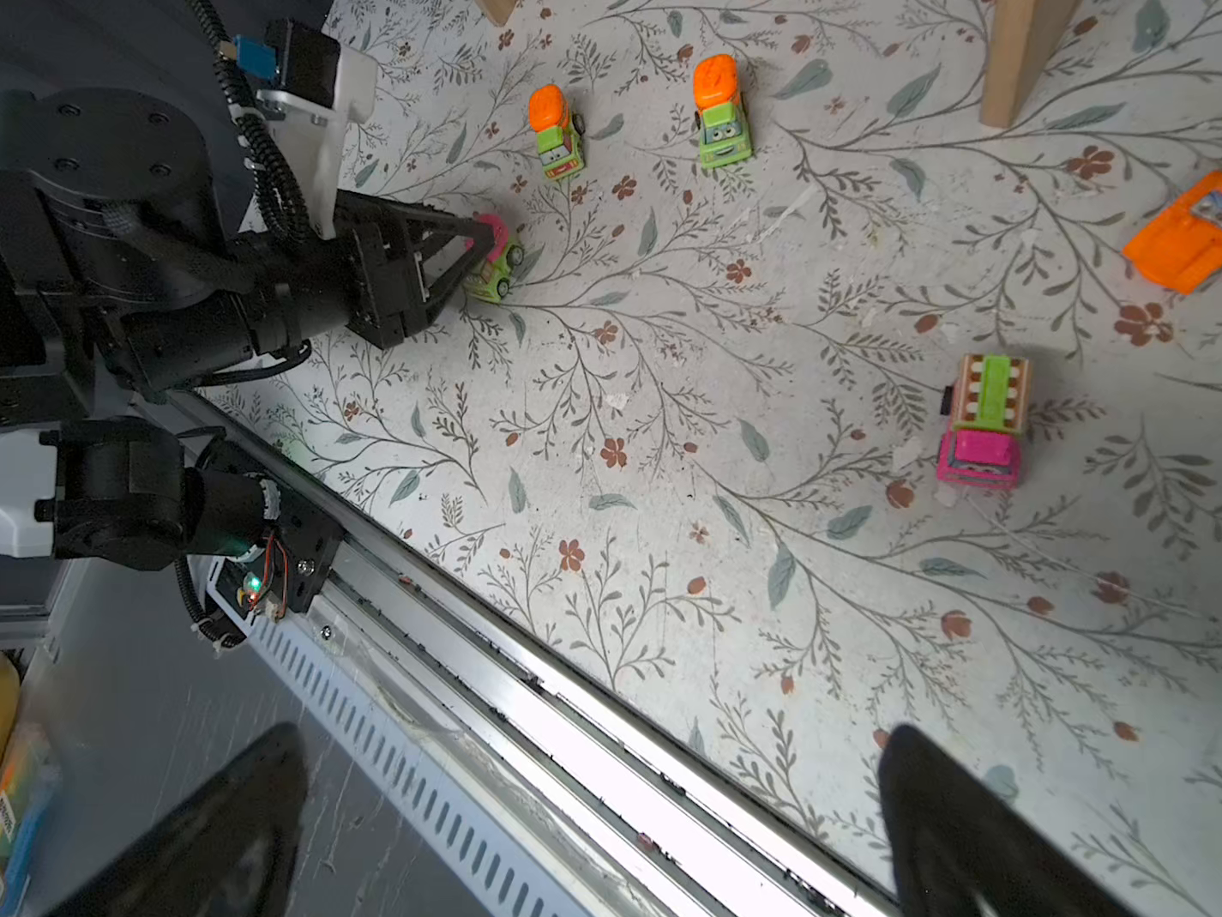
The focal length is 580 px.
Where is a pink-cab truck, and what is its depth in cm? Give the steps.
Position in the image: (987, 401)
Endpoints: (975, 487), (991, 355)
Apparent span = sqrt((991 - 975)^2 + (487 - 355)^2) = 133 px
Actual span ≈ 5.3 cm
Depth = focal length * actual span / apparent span = 580 * 5.3 / 133 = 23.1 cm
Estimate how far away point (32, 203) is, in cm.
20.7
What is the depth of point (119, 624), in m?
0.572
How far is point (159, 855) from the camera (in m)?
0.065
